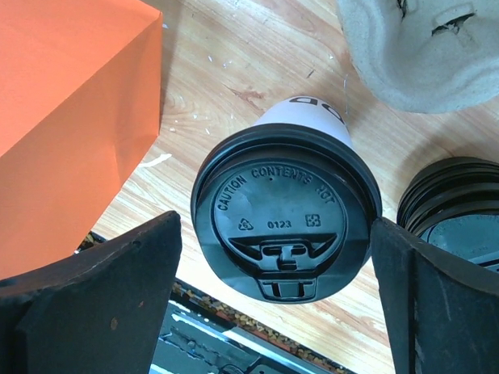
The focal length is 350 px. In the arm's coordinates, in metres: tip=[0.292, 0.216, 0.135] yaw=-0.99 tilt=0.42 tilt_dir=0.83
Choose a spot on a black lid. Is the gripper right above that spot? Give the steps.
Black lid: at (286, 206)
Going straight down, the gripper lands at: (274, 220)
Offset right in the image ≈ 0.005 m
Offset up in the image ≈ 0.010 m
Image right, in the arm's axes = (cos(yaw), sin(yaw)) = (cos(-0.99), sin(-0.99)) = (0.549, -0.836)
Image up, in the arm's axes = (-sin(yaw), cos(yaw)) = (0.836, 0.549)
Move = offset right × image right + offset up × image up = 0.005 × (0.549, -0.836) + 0.010 × (0.836, 0.549) = (0.011, 0.001) m
Goal = tip + move = (0.292, 0.216) + (0.011, 0.001) = (0.303, 0.217) m
Distance to move = √(0.011² + 0.001²) = 0.011 m
Lined up (within 0.02 m)? 0.011 < 0.02, so yes
